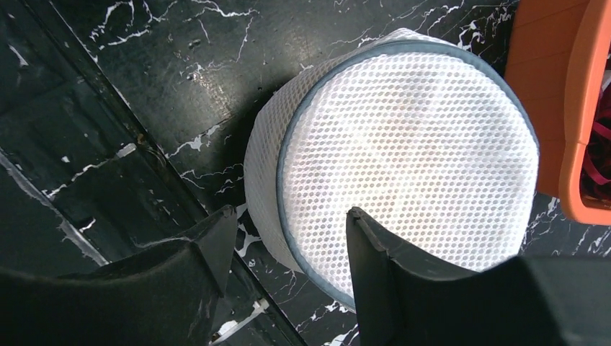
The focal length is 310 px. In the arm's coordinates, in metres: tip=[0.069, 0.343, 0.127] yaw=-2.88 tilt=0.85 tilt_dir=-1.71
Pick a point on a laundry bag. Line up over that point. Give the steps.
Laundry bag: pixel (393, 135)
Spot straight below the gripper: (264, 199)
Gap right in the image ~ 0.070 m
Gap up in the image ~ 0.038 m
Image right, in the arm's axes = (cos(yaw), sin(yaw)) = (cos(-2.88), sin(-2.88)) = (-0.966, -0.259)
Image up, in the arm's axes = (-sin(yaw), cos(yaw)) = (0.259, -0.966)
Move = gap right * image right + gap up * image up = 0.070 * (-0.966, -0.259) + 0.038 * (0.259, -0.966) = (-0.058, -0.055) m
New position = tip + move = (0.069, 0.343) + (-0.058, -0.055) = (0.011, 0.288) m
Length of the move = sqrt((-0.058)**2 + (-0.055)**2) = 0.080 m
Lined up before the move (within 0.02 m)? 0.080 >= 0.02, so no
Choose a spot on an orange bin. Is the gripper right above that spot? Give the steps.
Orange bin: pixel (560, 34)
Spot straight below the gripper: (264, 199)
Gap right in the image ~ 0.303 m
Gap up in the image ~ 0.138 m
Image right, in the arm's axes = (cos(yaw), sin(yaw)) = (cos(-2.88), sin(-2.88)) = (-0.966, -0.259)
Image up, in the arm's axes = (-sin(yaw), cos(yaw)) = (0.259, -0.966)
Move = gap right * image right + gap up * image up = 0.303 * (-0.966, -0.259) + 0.138 * (0.259, -0.966) = (-0.257, -0.212) m
New position = tip + move = (0.069, 0.343) + (-0.257, -0.212) = (-0.188, 0.131) m
Length of the move = sqrt((-0.257)**2 + (-0.212)**2) = 0.333 m
Lined up (within 0.02 m)? 0.333 >= 0.02, so no
